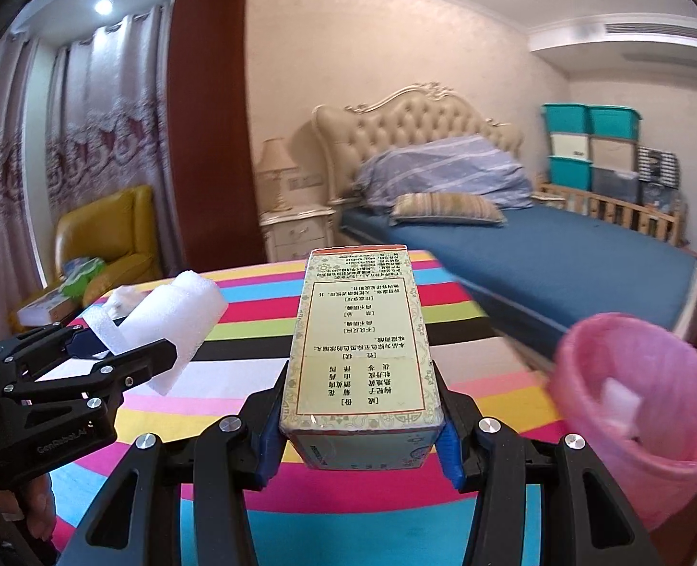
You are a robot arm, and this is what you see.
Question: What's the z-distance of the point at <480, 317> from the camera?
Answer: approximately 33 cm

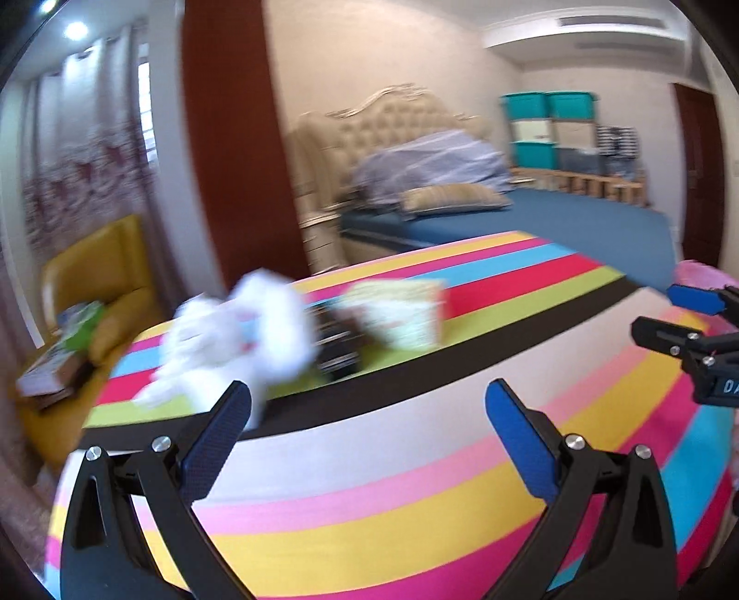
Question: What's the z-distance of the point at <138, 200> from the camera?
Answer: approximately 113 cm

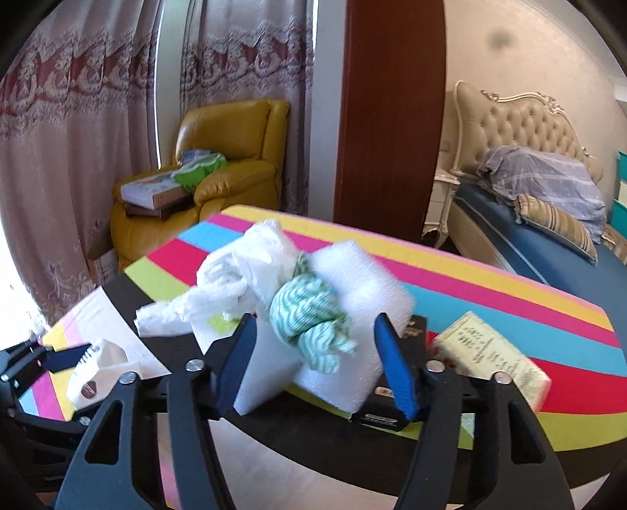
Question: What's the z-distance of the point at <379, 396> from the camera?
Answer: approximately 12 cm

